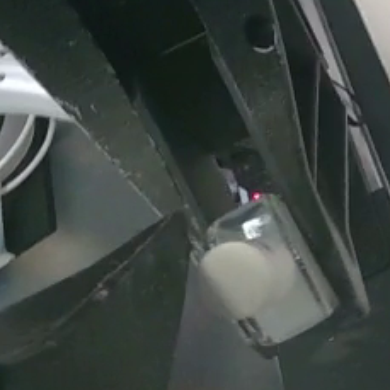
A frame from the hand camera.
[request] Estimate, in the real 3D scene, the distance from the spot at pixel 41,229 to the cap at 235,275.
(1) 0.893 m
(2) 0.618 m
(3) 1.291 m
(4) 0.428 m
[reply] 2
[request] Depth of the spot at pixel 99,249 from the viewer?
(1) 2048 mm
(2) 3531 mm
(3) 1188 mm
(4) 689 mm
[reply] 4
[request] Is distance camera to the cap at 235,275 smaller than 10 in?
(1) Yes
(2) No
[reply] 1
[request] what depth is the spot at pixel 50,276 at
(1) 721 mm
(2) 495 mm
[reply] 1
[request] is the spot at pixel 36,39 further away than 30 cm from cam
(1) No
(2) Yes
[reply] 1
